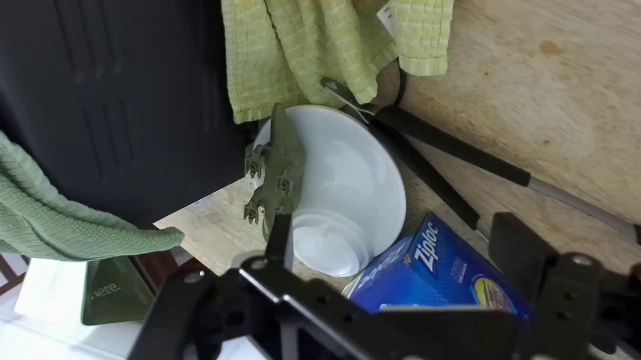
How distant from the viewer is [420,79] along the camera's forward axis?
0.287 m

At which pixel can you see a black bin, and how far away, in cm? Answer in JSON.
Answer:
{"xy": [125, 99], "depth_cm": 24.5}

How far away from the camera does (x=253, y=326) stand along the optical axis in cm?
11.6

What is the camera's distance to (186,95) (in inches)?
11.21

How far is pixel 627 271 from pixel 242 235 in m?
0.408

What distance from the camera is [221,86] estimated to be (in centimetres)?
31.2

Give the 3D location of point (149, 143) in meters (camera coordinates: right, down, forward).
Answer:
(-0.128, -0.029, 0.272)

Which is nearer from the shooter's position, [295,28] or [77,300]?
[295,28]

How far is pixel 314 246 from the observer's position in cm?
41.7

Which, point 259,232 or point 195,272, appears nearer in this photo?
point 195,272

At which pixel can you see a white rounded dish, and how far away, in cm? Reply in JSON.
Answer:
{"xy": [350, 165], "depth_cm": 34.6}

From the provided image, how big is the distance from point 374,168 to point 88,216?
0.221 m

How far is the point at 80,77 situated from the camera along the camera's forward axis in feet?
0.710

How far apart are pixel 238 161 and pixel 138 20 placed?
16.4 cm

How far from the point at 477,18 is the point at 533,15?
33 millimetres

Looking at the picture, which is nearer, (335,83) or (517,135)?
(517,135)

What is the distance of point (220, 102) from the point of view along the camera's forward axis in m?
0.317

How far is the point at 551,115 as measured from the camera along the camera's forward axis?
0.254m

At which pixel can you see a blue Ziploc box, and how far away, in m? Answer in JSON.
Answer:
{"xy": [440, 275], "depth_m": 0.292}

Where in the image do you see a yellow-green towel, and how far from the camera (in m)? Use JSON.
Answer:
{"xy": [300, 60], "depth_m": 0.294}

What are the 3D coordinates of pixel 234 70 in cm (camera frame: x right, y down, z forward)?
(-6.9, -8.8, 28.9)
